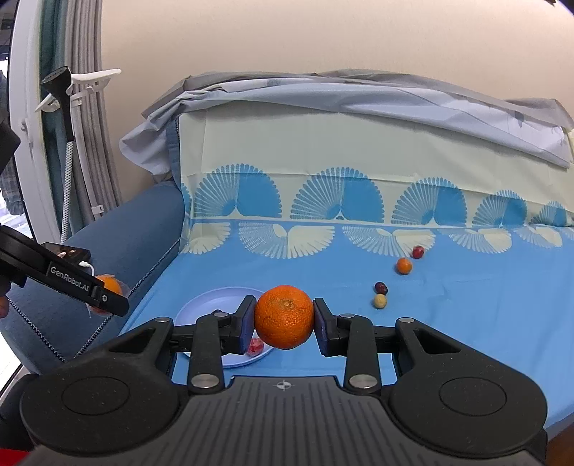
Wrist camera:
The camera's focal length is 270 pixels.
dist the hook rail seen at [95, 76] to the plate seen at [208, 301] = 77.6 cm
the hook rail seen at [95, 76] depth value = 56.3 cm
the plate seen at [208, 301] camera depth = 50.5 cm
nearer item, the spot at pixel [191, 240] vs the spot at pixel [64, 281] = the spot at pixel [64, 281]
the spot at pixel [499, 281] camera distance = 48.1 cm
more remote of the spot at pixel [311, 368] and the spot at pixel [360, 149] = the spot at pixel [360, 149]
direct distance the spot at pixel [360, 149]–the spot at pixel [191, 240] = 55.8 cm
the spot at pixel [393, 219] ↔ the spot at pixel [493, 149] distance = 44.6 cm
